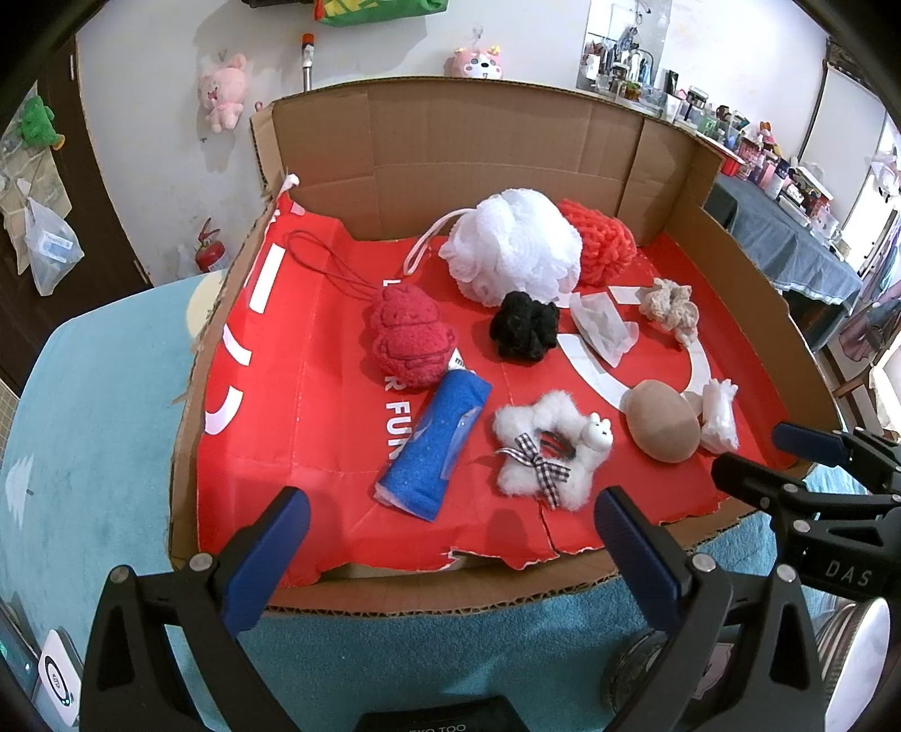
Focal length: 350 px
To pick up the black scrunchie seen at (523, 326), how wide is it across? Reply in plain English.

Around 0.039 meters across.

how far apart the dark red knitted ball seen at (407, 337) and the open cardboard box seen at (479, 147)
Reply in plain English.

They're about 0.163 meters apart.

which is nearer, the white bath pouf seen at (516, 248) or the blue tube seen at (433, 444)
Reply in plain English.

Looks like the blue tube.

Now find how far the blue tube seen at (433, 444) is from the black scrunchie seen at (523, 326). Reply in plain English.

Close to 0.080 meters.

